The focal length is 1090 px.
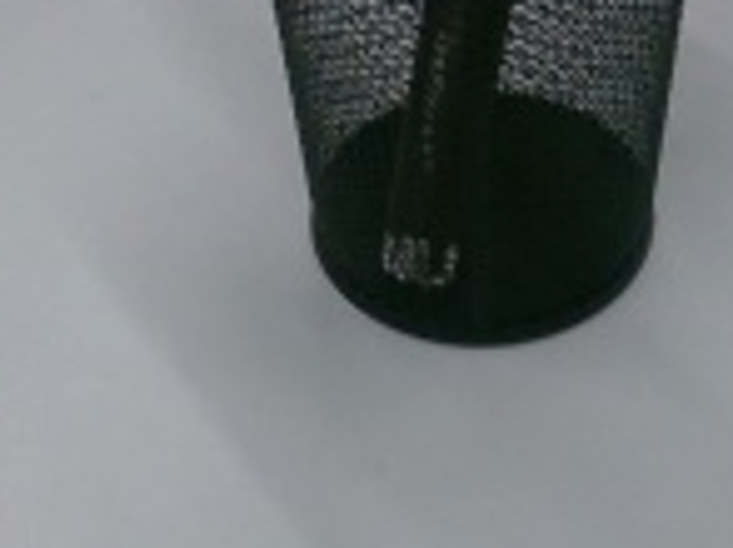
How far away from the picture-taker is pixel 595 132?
0.210m

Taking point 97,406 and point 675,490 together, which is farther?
point 97,406

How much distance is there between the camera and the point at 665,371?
0.235 meters

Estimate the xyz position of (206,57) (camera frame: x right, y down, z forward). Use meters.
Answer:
(-0.048, -0.065, 0.325)

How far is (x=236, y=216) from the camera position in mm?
279

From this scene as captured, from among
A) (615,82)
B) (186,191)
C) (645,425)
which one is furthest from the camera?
(186,191)

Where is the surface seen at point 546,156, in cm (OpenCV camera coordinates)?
(3.4, -2.2, 20.9)

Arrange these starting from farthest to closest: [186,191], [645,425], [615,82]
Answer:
1. [186,191]
2. [645,425]
3. [615,82]

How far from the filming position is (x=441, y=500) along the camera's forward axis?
8.64 inches

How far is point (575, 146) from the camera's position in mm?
211

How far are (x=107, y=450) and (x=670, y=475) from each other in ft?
0.389

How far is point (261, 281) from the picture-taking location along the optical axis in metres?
0.263

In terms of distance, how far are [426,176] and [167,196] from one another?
9.9 centimetres

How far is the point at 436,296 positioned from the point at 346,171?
0.116 ft

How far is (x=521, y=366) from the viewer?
0.239 meters

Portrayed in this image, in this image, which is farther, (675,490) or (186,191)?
(186,191)

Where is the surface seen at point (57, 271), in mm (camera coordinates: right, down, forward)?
(-78, -1, 271)

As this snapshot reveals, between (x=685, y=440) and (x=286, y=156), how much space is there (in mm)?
128

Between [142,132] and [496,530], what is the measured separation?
6.14 inches

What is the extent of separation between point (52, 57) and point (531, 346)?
180 millimetres

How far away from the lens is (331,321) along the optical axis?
0.830 feet

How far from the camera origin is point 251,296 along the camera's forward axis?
26.0cm
